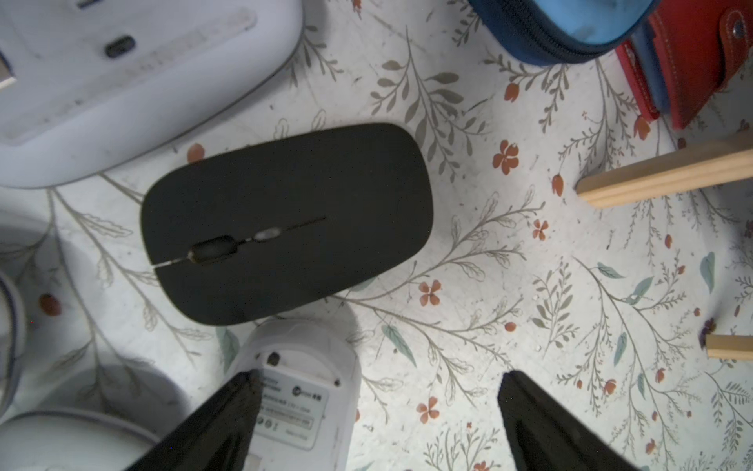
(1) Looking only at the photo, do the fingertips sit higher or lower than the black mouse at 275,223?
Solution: Lower
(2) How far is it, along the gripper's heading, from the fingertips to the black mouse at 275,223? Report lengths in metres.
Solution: 0.022 m
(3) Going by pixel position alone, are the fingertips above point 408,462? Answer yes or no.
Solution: Yes
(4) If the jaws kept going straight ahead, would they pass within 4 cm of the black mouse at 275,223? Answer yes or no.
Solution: No
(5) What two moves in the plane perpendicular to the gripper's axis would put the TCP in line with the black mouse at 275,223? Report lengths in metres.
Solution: Left by 0.035 m, then up by 0.050 m
